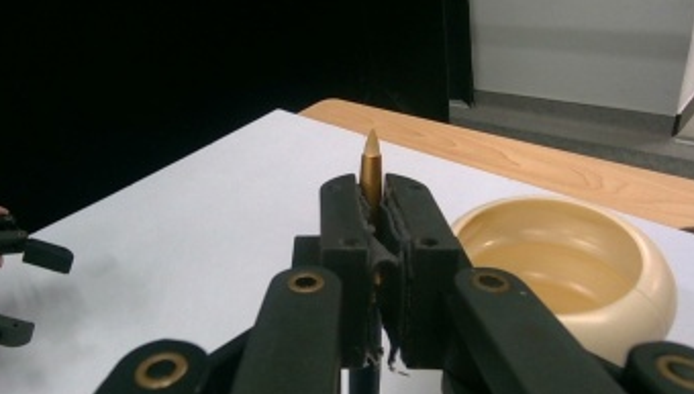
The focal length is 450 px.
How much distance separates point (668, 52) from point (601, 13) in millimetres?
231

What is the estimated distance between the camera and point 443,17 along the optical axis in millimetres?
1296

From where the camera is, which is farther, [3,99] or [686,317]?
[3,99]

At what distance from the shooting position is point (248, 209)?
46.7cm

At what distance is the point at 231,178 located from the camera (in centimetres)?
52.8

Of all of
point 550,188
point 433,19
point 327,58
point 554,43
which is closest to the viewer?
point 550,188

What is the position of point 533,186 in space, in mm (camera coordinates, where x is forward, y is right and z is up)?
(406, 168, 9)

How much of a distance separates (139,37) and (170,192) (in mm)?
709

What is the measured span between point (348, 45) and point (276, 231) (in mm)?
1194

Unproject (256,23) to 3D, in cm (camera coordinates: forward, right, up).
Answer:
(124.2, -25.8, 49.2)

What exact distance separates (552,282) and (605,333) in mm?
77

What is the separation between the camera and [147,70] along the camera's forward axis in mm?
1086

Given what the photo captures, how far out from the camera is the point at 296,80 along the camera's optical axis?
139.5cm

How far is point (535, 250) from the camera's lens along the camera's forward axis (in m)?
0.252

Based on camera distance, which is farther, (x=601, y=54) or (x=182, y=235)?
(x=601, y=54)

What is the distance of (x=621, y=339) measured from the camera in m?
0.174

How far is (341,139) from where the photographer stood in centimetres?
55.6
